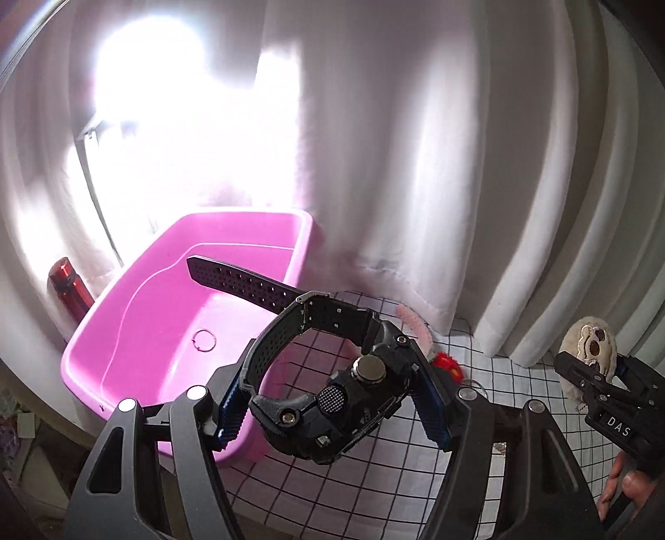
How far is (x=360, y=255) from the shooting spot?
480 millimetres

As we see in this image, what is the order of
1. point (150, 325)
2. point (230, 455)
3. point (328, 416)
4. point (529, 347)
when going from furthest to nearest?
point (529, 347) > point (150, 325) > point (230, 455) > point (328, 416)

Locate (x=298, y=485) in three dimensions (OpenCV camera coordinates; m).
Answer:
(-0.044, 0.267, 0.246)

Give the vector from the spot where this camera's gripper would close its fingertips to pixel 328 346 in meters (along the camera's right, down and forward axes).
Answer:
(-0.006, 0.082, 0.292)

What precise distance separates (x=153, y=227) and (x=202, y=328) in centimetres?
35.0

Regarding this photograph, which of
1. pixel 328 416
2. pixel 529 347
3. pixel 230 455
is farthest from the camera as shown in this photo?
pixel 529 347

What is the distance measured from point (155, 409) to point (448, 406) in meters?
0.101

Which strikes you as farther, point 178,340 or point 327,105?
point 178,340

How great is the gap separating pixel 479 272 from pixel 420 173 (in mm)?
207

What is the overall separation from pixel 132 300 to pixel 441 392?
1.252 ft

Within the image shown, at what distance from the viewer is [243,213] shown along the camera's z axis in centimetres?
39.2

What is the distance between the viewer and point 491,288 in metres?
0.369

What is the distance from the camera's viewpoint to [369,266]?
0.487 m

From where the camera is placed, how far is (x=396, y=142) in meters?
0.342

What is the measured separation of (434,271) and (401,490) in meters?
0.324

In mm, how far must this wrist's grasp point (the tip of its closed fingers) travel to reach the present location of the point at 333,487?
261

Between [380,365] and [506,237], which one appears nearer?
[380,365]

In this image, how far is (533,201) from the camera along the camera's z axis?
256 millimetres

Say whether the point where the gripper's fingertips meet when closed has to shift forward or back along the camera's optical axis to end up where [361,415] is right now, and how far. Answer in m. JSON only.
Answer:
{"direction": "back", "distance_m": 0.062}

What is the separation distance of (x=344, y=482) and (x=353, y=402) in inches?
11.59

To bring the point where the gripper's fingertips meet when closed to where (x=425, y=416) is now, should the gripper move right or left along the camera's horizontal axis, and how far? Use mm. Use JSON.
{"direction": "right", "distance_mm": 34}

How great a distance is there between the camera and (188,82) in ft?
0.872

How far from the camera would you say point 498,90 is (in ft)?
0.674

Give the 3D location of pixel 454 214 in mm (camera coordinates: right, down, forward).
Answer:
(156, -80, 296)

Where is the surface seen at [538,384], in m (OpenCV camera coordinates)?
(0.397, 0.206, 0.342)

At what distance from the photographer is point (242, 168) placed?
1.385ft

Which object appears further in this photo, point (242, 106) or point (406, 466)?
point (242, 106)
